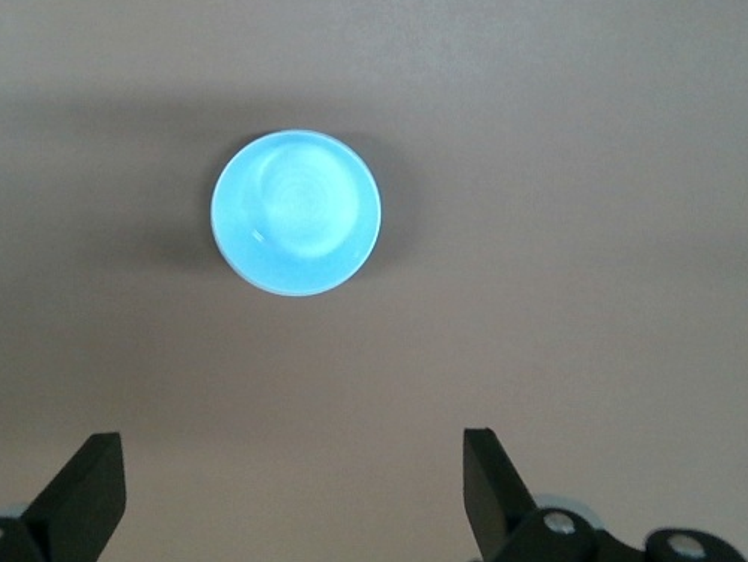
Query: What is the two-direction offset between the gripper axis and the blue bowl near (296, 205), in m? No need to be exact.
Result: 0.01 to the left, 0.05 up
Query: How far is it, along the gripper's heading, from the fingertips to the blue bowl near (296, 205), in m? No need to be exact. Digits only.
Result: 0.30
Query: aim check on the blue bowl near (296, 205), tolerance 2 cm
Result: No
